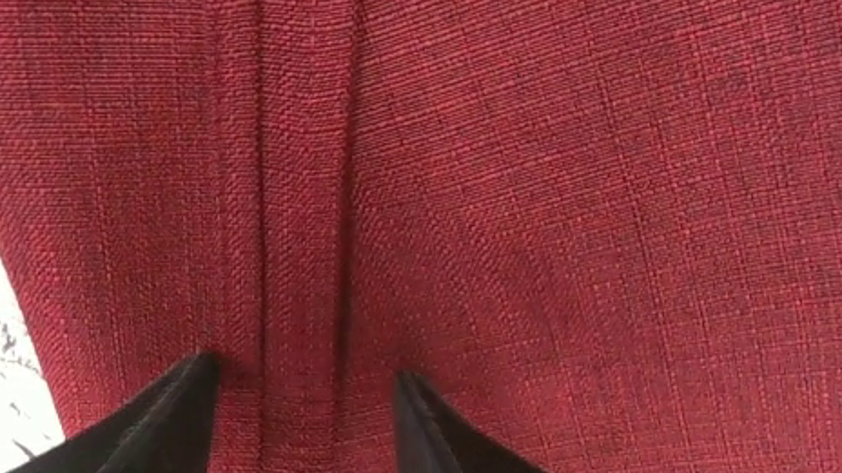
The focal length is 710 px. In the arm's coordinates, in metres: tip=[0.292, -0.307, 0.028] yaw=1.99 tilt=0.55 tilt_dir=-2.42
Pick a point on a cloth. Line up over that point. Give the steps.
Cloth: at (527, 129)
Going straight down, the gripper lands at: (297, 385)
Error right in the image: about 0.042 m
Error up in the image: about 0.053 m
Image right, in the arm's axes = (cos(yaw), sin(yaw)) = (cos(1.99), sin(1.99)) = (-0.407, 0.913)
Image up, in the arm's axes = (-sin(yaw), cos(yaw)) = (-0.913, -0.407)
Move = error right * image right + error up * image up = 0.042 * (-0.407, 0.913) + 0.053 * (-0.913, -0.407) = (-0.065, 0.017) m
Target = tip + move = (0.292, -0.307) + (-0.065, 0.017) = (0.227, -0.290) m
Length of the move = sqrt((-0.065)^2 + 0.017^2) = 0.067 m
Already lined up (within 0.02 m)? 0.067 >= 0.02, so no
